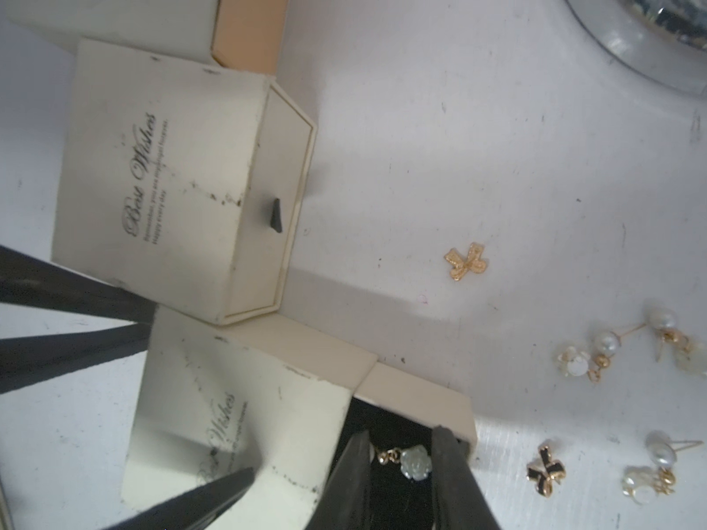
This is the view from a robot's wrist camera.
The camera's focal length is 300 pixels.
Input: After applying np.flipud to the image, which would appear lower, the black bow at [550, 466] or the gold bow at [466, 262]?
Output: the gold bow
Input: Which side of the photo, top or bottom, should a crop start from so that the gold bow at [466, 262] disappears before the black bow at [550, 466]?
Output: top
